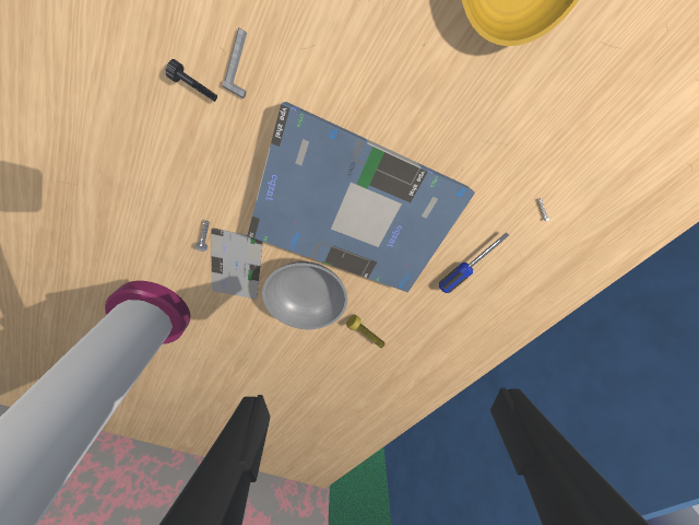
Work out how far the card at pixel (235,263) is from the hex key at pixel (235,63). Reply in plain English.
Somewhere around 189 mm.
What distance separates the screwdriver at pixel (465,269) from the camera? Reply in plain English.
About 305 mm from the camera.
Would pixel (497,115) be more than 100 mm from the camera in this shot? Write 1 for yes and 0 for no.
1
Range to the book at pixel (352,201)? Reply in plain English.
258 mm or so.
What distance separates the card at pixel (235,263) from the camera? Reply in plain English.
Its depth is about 317 mm.
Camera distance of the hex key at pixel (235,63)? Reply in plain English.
Estimated at 216 mm.
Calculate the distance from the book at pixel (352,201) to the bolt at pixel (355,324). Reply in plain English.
158 mm
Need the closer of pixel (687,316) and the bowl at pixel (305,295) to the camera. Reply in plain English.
Should be the bowl at pixel (305,295).
